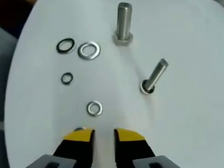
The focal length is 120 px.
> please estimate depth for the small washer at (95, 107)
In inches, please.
5.6
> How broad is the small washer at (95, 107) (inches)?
0.7
